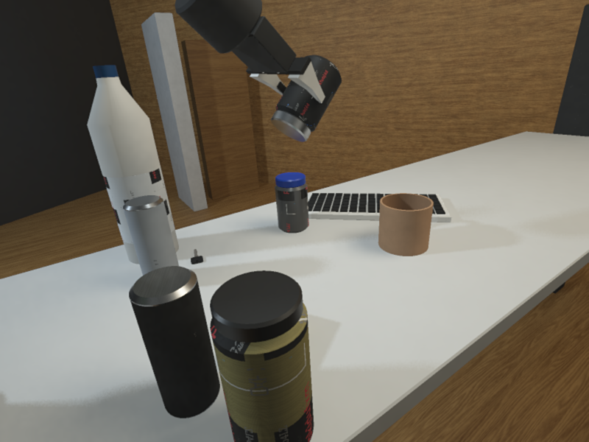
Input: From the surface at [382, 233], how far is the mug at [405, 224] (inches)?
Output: 1.9 inches
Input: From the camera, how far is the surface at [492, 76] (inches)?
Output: 87.4 inches
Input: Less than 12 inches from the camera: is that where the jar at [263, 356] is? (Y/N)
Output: Y
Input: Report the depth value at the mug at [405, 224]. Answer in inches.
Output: 20.2 inches
